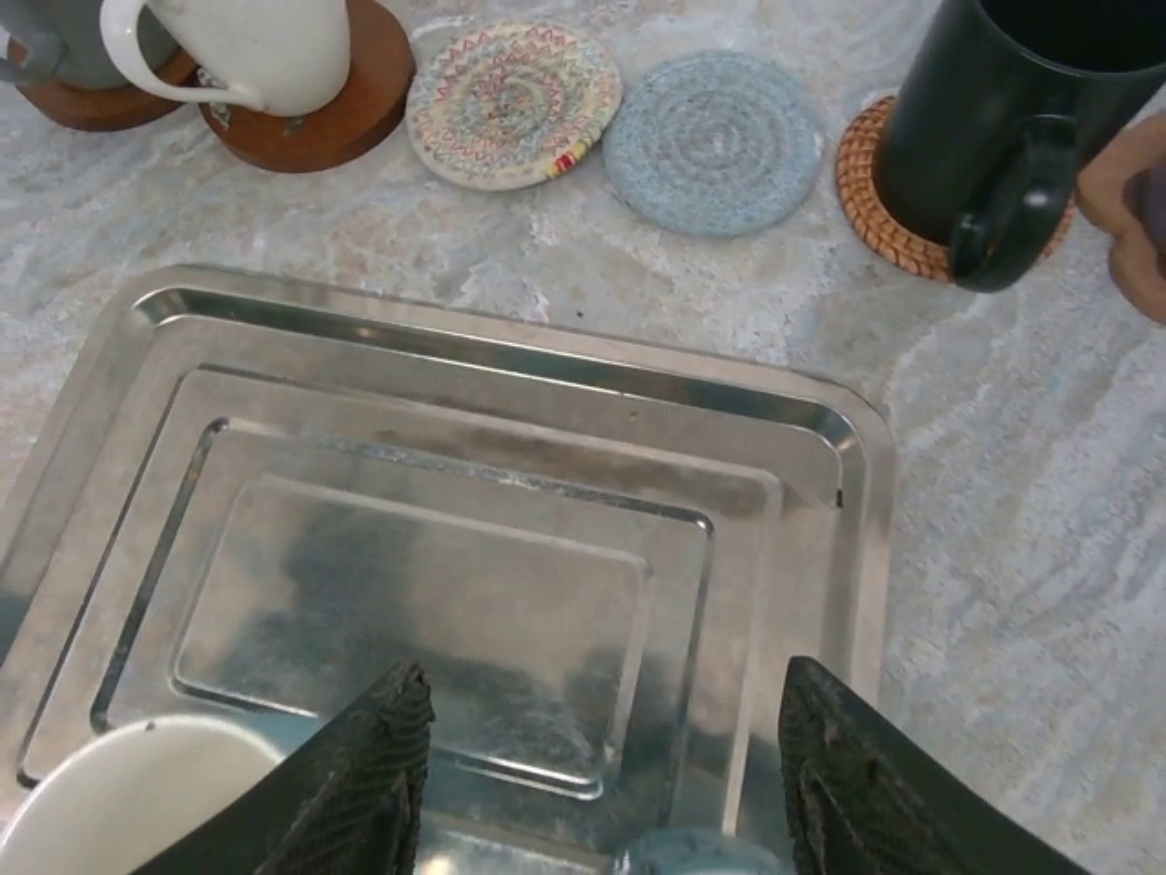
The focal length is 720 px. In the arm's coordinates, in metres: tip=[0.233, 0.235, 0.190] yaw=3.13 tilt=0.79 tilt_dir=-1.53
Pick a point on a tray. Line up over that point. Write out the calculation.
Tray: at (804, 438)
Where the gripper would land: (627, 693)
Offset right in the picture ≈ 0.075 m
Offset up in the picture ≈ 0.099 m
Picture right, in the arm's axes = (cos(yaw), sin(yaw)) = (cos(3.13), sin(3.13)) = (-1.000, 0.012)
Picture up, in the arm's axes = (-sin(yaw), cos(yaw)) = (-0.012, -1.000)
Move = offset right × picture right + offset up × picture up = 0.075 × (-1.000, 0.012) + 0.099 × (-0.012, -1.000) = (-0.076, -0.098) m
Target = tip + move = (0.233, 0.235) + (-0.076, -0.098) = (0.157, 0.137) m
Length of the move = √((-0.076)² + (-0.098)²) = 0.124 m
Lined up to begin with (within 0.02 m)? 0.124 ≥ 0.02, so no
